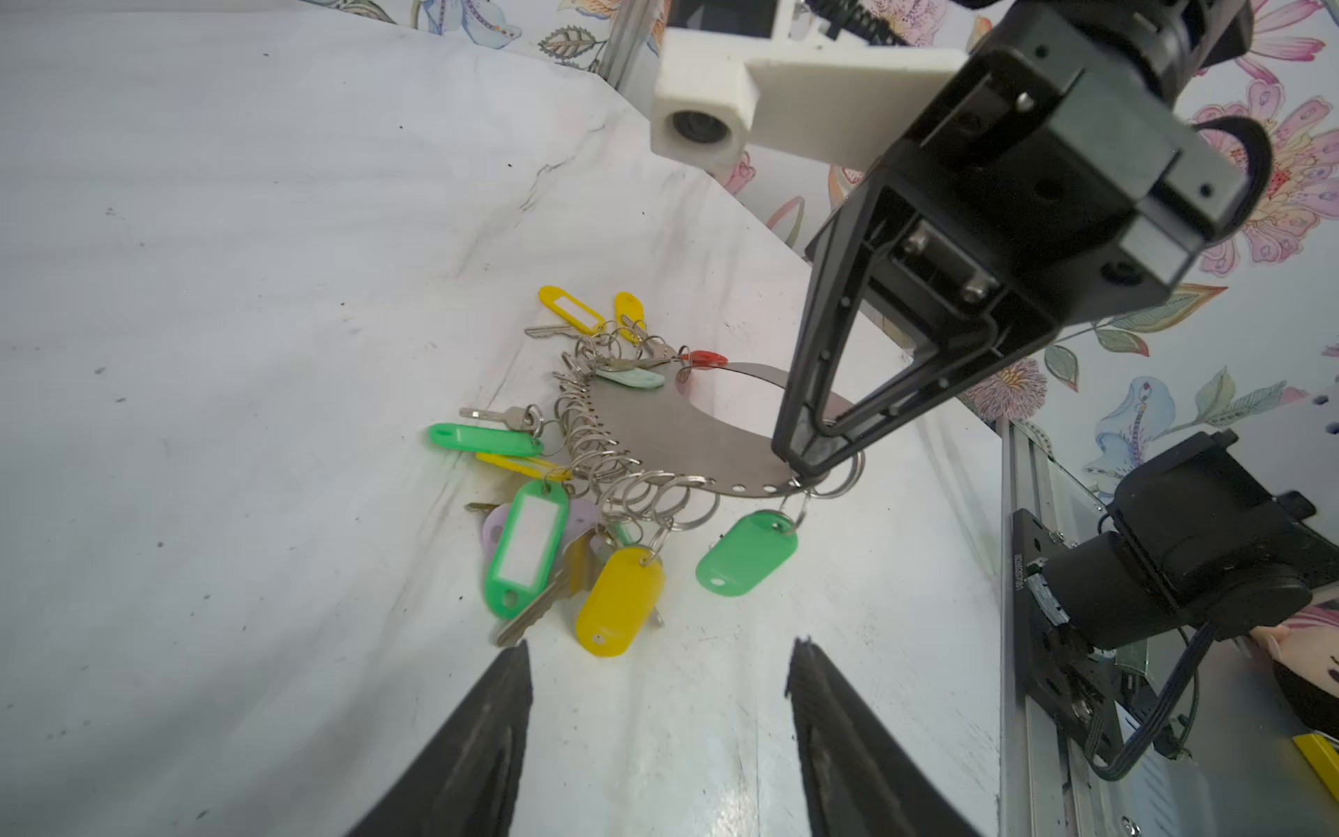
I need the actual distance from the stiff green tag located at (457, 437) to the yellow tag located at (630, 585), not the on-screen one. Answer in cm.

Approx. 9.6 centimeters.

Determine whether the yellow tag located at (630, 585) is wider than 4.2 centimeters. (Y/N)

N.

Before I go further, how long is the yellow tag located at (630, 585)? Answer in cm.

Approx. 4.3 centimeters.

